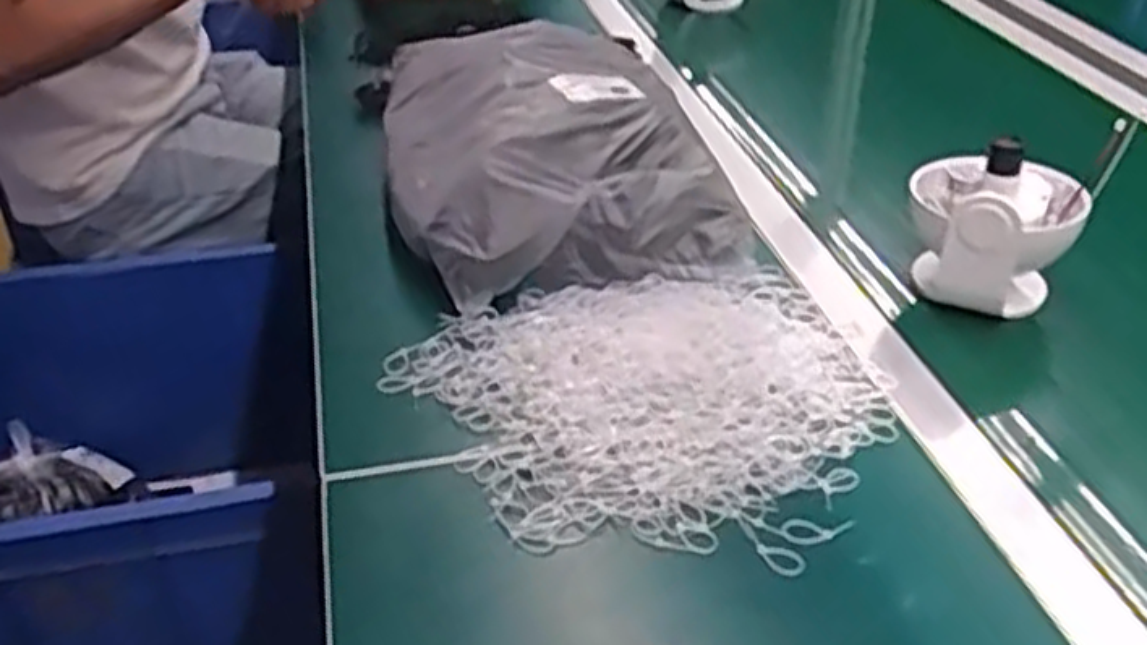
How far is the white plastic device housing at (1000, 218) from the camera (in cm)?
77.4
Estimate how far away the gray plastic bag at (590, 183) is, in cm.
89.7
